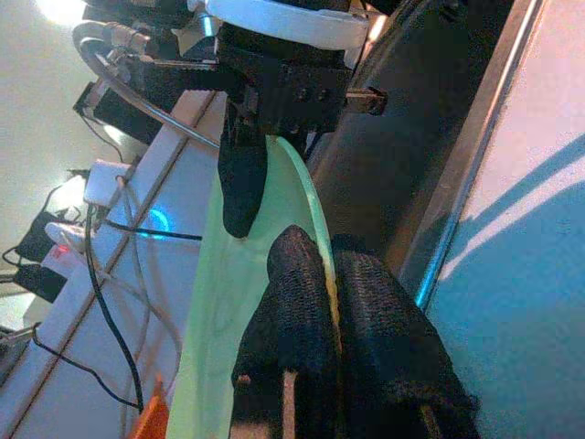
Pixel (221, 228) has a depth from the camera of 24.1 centimeters.
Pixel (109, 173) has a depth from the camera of 55.6 centimeters.
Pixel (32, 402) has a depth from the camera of 52.0 centimeters.
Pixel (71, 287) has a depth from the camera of 54.1 centimeters.
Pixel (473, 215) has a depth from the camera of 15.7 centimeters.
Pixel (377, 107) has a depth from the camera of 21.9 centimeters.
